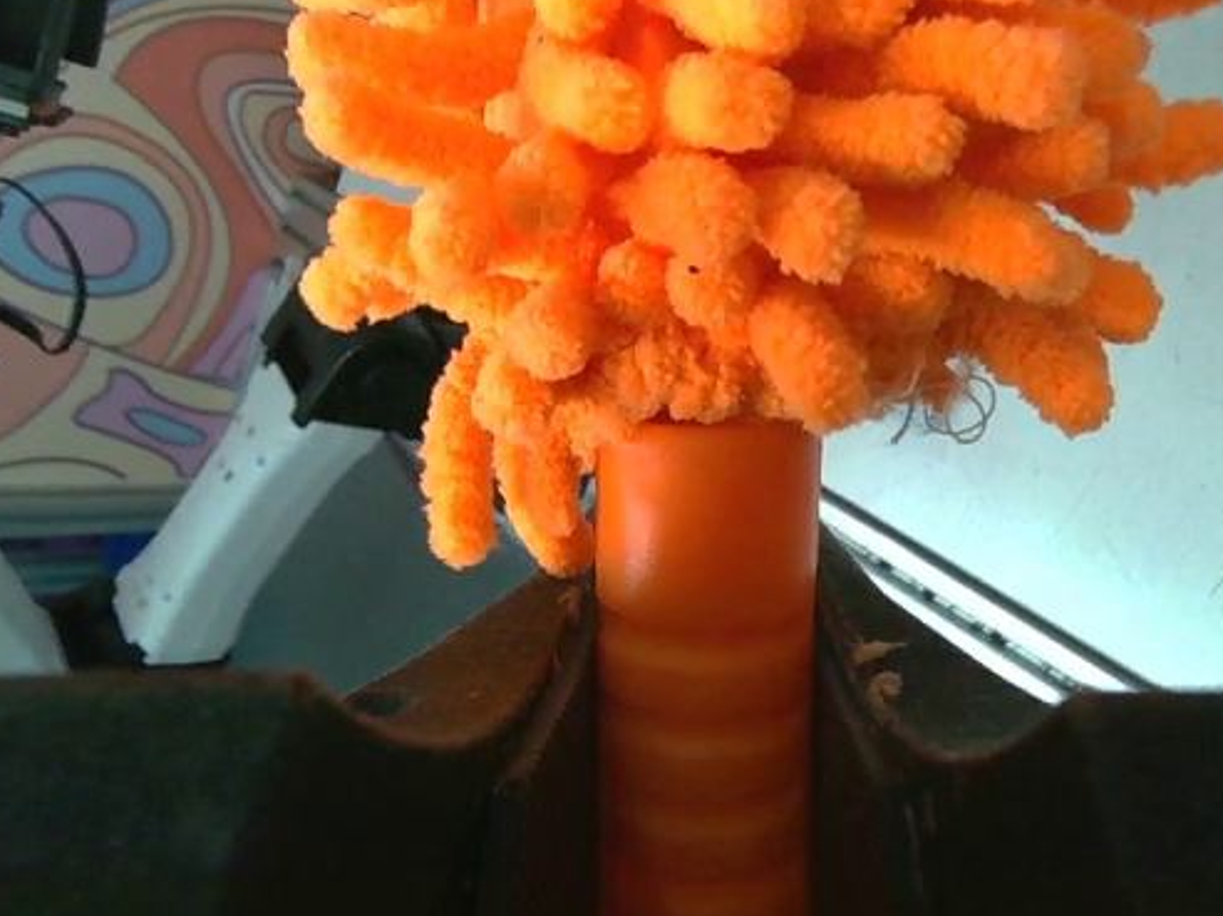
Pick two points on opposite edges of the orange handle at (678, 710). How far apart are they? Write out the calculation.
True size ≈ 2.3 cm
Opposite edges: (600, 709), (808, 714)
Size in pixels = √((808 − 600)² + (714 − 709)²) = 208 px
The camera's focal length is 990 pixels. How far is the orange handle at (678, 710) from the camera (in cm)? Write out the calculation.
Distance from the camera = focal length × true size ÷ size in pixels = 990 × 2.3 ÷ 208 = 10.9 cm
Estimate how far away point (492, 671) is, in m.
0.089
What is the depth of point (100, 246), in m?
0.718
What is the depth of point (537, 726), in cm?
8.6
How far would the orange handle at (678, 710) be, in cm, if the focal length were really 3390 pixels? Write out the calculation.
Distance from the camera = focal length × true size ÷ size in pixels = 3390 × 2.3 ÷ 208 = 37.5 cm
